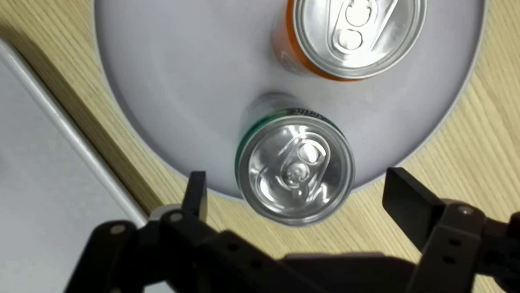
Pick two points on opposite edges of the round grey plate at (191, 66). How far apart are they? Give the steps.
True size ≈ 25.1 cm
Opposite edges: (112, 91), (460, 91)
Size in the image = 460 - 112 = 348 px
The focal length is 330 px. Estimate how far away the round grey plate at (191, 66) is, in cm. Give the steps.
Depth = focal length × true size / size in the image = 330 × 25.1 / 348 = 23.8 cm
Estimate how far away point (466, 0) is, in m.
0.224
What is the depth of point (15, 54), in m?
0.237
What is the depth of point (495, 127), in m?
0.250
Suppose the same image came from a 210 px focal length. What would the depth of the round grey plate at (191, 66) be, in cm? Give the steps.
Depth = focal length × true size / size in the image = 210 × 25.1 / 348 = 15.1 cm
